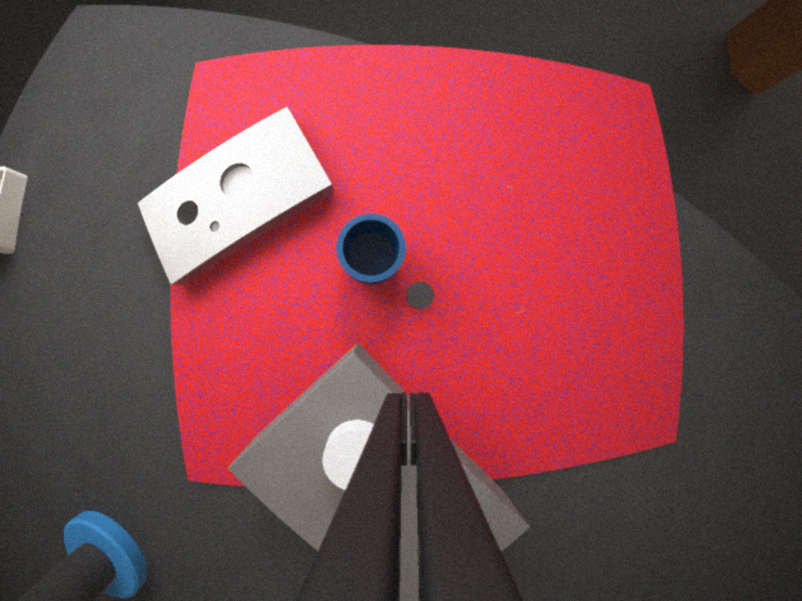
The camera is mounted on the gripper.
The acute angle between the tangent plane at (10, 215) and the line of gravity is 0°.
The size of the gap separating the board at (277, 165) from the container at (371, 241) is 3.2cm.
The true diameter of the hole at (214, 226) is 0.8cm.
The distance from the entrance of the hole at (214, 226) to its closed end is 0.4cm.
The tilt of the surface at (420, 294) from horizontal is 0°.
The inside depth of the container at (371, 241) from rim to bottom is 3.5cm.
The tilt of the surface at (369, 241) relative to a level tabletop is 1°.
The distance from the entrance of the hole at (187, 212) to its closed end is 1.7cm.
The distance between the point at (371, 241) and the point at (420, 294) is 4.9cm.
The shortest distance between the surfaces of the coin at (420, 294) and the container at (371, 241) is 1.3cm.
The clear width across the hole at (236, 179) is 2.5cm.
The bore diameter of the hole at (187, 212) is 1.8cm.
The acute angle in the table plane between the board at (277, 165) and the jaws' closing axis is 30°.
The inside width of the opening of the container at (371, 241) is 3.3cm.
